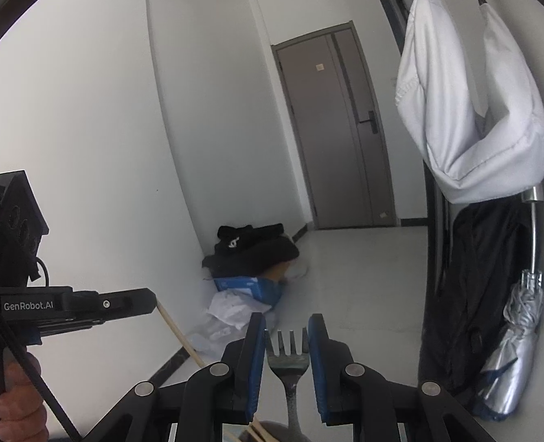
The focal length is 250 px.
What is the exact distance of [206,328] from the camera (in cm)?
115.3

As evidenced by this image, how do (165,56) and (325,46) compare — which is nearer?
(165,56)

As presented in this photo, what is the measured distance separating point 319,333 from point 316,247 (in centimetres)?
209.5

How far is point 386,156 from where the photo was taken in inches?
79.63

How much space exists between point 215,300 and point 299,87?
6.663 ft

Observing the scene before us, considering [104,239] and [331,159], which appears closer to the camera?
[104,239]

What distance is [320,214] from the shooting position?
8.403ft

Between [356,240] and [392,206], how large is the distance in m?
0.495

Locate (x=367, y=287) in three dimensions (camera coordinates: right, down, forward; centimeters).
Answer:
(56.7, 38.5, 137.7)

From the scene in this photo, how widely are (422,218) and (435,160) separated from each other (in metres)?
2.131

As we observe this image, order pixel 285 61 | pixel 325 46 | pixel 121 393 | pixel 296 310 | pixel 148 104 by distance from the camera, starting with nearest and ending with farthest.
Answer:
1. pixel 121 393
2. pixel 148 104
3. pixel 296 310
4. pixel 325 46
5. pixel 285 61

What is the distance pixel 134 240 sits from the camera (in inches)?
39.84

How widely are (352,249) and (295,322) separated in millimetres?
938

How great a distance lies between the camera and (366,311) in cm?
116.2

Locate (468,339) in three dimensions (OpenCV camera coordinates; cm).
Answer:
(27.5, 15.6, 24.2)

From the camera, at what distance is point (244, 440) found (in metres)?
0.190

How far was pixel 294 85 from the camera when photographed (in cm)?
220.5

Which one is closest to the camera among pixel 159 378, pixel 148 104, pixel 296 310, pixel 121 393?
pixel 121 393

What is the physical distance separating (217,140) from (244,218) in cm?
57.2

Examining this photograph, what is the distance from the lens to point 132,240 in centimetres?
100.3

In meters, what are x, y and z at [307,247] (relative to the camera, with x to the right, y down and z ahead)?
(0.313, 0.230, 2.209)

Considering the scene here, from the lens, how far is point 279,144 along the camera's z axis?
7.438ft

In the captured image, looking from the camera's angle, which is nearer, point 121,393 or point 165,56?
point 121,393
